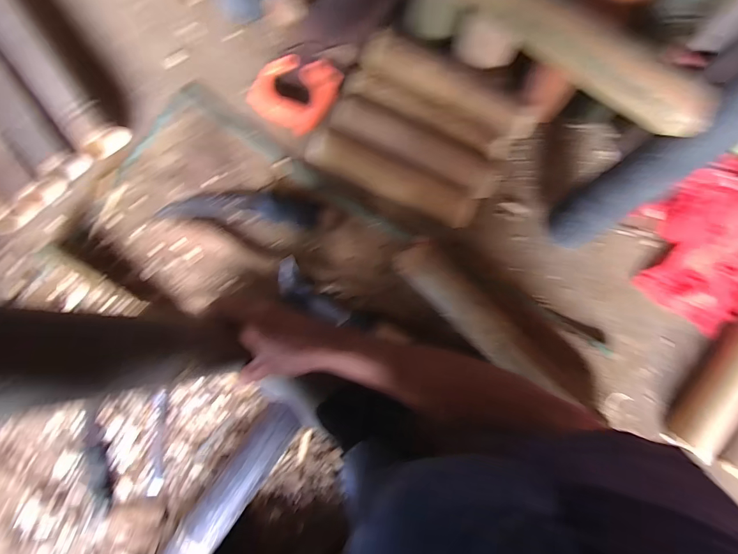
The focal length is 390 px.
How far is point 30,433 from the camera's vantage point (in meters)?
0.61

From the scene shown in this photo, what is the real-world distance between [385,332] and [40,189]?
587mm

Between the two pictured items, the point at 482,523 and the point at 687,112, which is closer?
the point at 482,523

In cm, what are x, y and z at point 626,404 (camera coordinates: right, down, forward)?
(39.8, 19.8, 60.8)

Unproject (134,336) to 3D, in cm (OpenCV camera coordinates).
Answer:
(-17.8, 4.5, 29.9)

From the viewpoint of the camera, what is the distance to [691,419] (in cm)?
60.4

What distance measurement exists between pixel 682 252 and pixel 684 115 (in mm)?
293

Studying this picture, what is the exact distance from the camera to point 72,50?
2.107ft

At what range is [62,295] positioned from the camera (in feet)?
2.08

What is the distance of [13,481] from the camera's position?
0.60 m

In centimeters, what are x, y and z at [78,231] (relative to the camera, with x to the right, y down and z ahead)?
(-47.2, -7.4, 64.1)

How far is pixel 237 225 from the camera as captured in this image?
2.120 feet

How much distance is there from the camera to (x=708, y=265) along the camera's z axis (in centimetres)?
61.8

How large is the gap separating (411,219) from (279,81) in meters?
0.31

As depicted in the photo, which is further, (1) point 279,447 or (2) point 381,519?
(1) point 279,447

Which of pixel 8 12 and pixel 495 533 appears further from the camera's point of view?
pixel 8 12

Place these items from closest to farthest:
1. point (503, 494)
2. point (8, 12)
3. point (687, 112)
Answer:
point (503, 494) < point (687, 112) < point (8, 12)

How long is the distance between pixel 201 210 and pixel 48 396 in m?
0.46

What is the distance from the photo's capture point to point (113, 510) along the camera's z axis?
0.60m

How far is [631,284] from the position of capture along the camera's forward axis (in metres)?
0.65

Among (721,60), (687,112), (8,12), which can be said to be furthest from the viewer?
(8,12)

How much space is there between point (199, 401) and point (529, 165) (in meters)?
0.66
